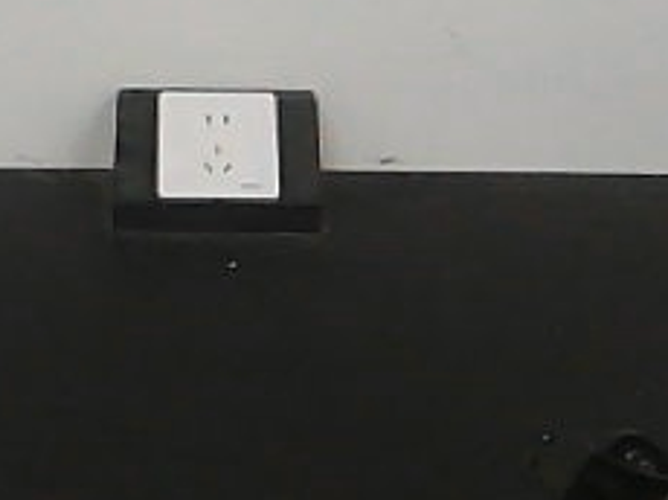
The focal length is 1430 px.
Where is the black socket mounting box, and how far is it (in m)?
(300, 207), 0.991 m
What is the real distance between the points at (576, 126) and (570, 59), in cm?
5.6
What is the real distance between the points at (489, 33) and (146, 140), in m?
0.259
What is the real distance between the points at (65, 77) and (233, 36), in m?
0.128
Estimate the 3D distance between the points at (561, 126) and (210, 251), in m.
0.286
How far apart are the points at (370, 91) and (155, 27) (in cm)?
16.5
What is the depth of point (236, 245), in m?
0.994
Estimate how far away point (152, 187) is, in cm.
99.5
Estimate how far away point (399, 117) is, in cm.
106.0
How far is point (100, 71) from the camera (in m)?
1.053
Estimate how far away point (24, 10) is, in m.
1.029
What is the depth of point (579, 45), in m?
1.034
